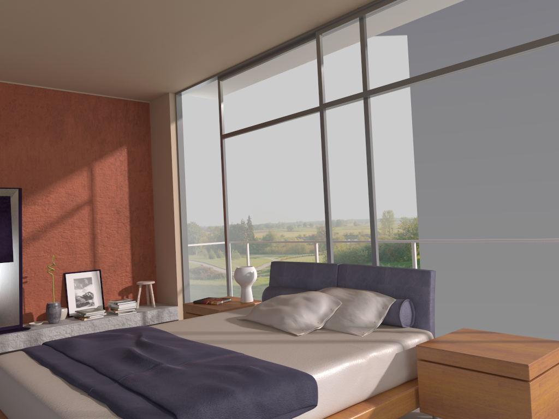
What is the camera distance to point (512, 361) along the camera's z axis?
2415mm

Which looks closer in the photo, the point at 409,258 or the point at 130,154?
the point at 130,154

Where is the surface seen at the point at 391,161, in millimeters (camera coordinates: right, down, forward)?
(5512, -2347, 23788)

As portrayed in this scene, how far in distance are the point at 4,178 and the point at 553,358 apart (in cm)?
576

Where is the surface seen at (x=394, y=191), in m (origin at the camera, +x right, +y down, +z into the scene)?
(5.66, -0.87, 23.74)

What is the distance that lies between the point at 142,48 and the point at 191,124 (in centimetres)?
1896

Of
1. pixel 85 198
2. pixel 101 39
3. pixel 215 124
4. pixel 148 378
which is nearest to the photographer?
pixel 148 378

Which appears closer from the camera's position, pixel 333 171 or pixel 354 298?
pixel 354 298

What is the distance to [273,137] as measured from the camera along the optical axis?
77.5 ft

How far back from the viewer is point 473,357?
2.56 metres

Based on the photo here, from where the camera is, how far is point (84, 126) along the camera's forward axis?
6.36 m

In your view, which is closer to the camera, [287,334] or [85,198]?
[287,334]

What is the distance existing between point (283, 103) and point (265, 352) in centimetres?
2175

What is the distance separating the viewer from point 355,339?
2.99 meters

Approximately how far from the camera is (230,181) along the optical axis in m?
23.5

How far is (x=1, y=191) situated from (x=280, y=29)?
3.50 metres

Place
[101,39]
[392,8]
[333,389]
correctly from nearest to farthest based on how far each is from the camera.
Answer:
1. [333,389]
2. [392,8]
3. [101,39]

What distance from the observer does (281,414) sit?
218 cm

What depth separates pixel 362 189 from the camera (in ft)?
77.7

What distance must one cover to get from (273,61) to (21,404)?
14.1ft

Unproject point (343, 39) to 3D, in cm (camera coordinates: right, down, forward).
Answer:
(65, -174, 494)

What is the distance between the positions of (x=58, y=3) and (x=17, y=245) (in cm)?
278

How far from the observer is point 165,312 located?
6347 millimetres
